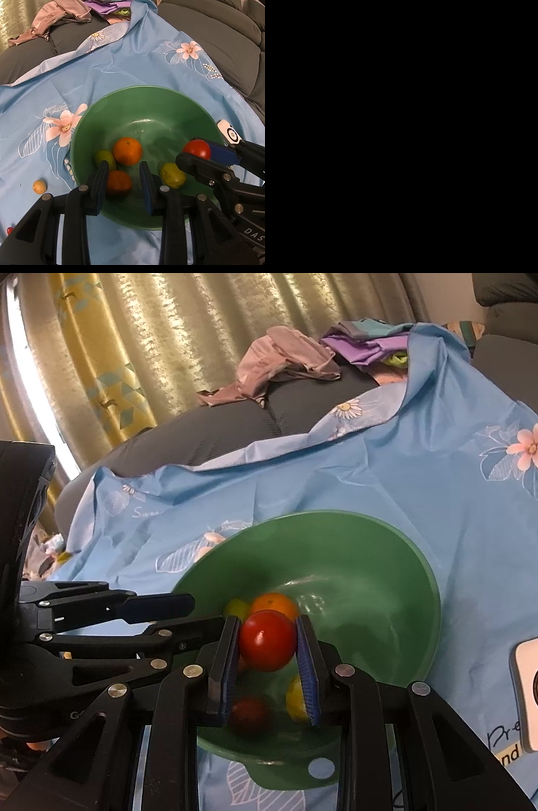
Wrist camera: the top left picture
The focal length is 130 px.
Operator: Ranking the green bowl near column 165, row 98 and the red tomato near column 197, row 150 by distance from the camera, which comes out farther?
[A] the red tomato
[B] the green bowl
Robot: B
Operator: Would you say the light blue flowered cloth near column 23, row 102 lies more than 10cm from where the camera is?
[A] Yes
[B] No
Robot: A
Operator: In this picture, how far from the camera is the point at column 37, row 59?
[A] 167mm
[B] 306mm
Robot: B
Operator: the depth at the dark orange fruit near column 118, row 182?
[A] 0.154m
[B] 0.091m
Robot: A
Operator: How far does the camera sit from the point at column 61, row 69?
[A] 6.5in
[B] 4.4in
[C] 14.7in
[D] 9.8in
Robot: C
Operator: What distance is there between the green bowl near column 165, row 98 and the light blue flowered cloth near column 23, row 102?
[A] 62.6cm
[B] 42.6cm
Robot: B
